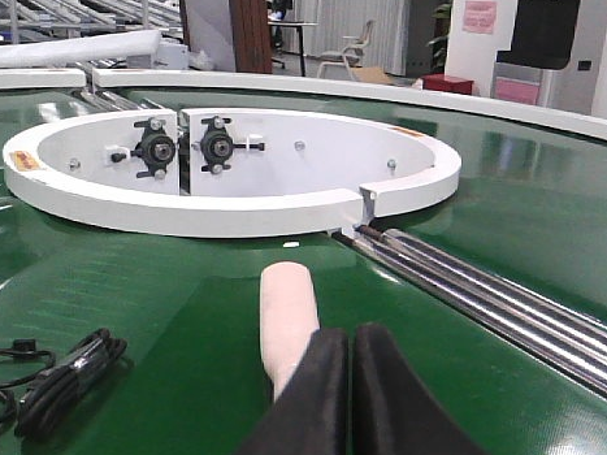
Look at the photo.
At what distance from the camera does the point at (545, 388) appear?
454 millimetres

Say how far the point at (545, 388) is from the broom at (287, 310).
195 millimetres

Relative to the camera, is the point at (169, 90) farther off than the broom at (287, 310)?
Yes

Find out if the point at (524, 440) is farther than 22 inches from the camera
No

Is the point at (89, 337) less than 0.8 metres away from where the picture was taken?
Yes

